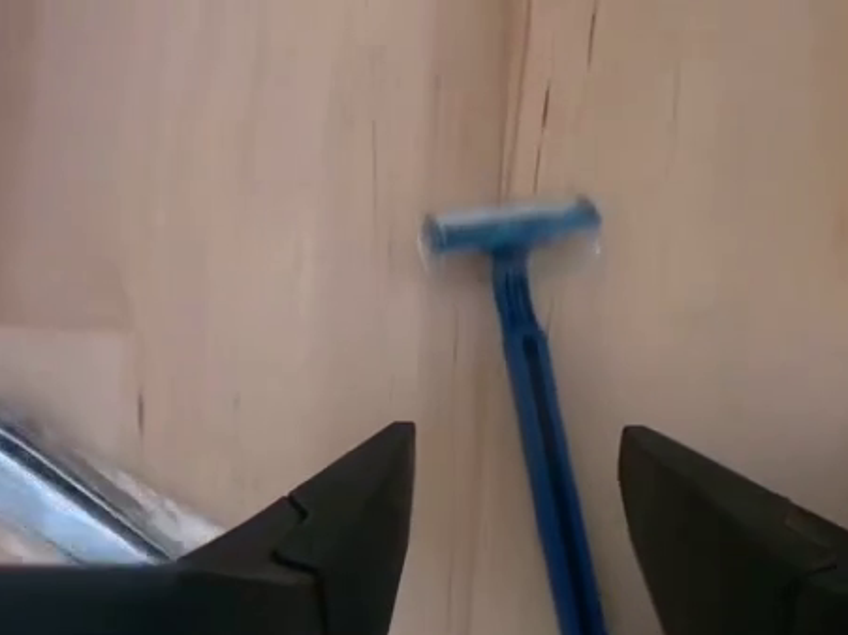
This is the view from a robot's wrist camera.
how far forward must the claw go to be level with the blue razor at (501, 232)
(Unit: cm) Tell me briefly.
Still 4.5 cm.
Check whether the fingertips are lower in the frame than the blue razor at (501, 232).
Yes.
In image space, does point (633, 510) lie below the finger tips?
Yes.
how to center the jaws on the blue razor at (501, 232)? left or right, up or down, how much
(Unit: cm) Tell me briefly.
Just 0.4 cm left and 3.0 cm up.
